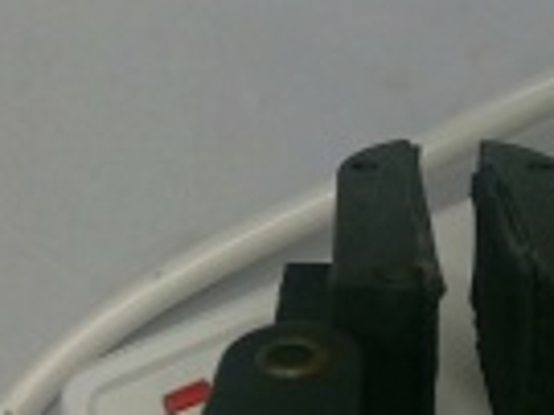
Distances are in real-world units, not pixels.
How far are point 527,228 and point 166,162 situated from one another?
3.96 inches

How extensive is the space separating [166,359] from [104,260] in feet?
0.138

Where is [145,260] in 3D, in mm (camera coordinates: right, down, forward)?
(-23, 9, 164)

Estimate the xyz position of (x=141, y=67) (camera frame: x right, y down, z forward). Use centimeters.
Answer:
(-2.6, -2.8, 18.0)

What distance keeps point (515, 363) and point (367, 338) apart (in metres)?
0.013

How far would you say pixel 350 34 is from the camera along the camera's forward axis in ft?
0.557

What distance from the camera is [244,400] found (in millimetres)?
67

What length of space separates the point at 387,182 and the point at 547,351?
26mm

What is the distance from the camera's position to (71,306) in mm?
165

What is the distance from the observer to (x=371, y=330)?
7.5cm

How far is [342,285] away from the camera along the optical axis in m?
0.075

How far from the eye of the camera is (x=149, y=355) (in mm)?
130

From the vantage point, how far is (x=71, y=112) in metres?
0.180

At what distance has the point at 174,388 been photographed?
12.6 centimetres

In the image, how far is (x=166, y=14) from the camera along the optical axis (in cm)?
18.3

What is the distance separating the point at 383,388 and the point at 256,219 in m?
0.074

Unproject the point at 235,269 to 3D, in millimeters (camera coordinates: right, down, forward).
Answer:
(-6, 10, 150)
